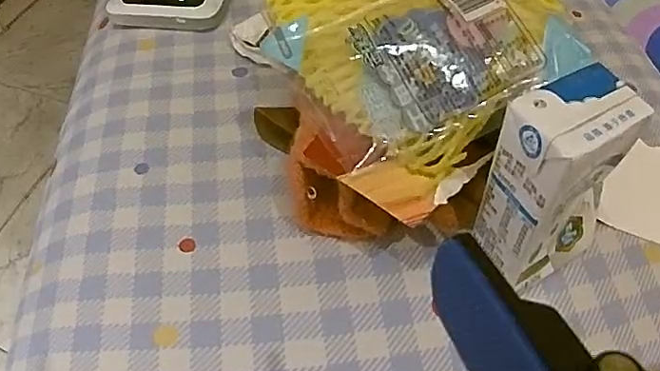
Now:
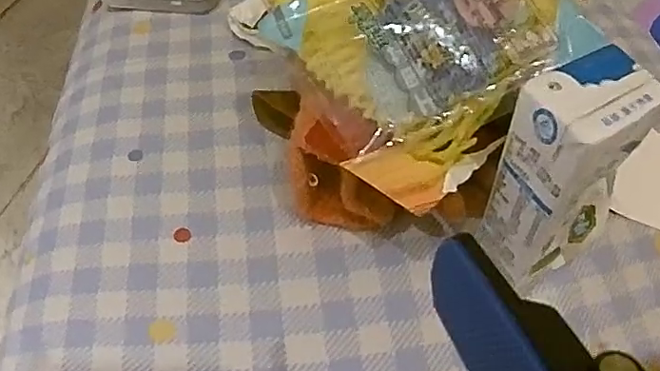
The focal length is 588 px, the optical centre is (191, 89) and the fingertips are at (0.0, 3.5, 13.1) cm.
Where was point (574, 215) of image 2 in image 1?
[561, 225]
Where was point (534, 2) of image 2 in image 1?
[523, 22]
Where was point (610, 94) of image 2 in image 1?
[592, 111]
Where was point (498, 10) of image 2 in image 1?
[488, 31]
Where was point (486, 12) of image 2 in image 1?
[476, 33]
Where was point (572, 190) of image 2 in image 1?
[558, 201]
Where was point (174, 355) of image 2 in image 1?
[178, 359]
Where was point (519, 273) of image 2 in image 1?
[509, 281]
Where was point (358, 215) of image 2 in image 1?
[354, 226]
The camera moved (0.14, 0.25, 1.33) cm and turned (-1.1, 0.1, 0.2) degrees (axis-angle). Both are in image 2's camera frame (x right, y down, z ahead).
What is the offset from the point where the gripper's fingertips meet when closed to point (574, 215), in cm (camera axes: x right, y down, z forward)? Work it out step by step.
In image 1: (561, 225)
Lens distortion: too large to triangulate
Depth by eye ≈ 22.5 cm
Right of the camera ≈ 17.7 cm
Down from the camera ≈ 5.8 cm
Offset = (right, down, depth) - fingertips = (17.7, 5.8, 22.5) - (0.0, 3.5, 13.1) = (17.7, 2.3, 9.4) cm
Between the fingers? no
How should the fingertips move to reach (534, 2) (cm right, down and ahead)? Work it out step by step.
In image 1: (523, 22)
Lens distortion: too large to triangulate
Depth by eye ≈ 23.5 cm
Right of the camera ≈ 15.8 cm
Down from the camera ≈ -4.0 cm
Offset = (right, down, depth) - fingertips = (15.8, -4.0, 23.5) - (0.0, 3.5, 13.1) = (15.8, -7.5, 10.4) cm
Between the fingers? no
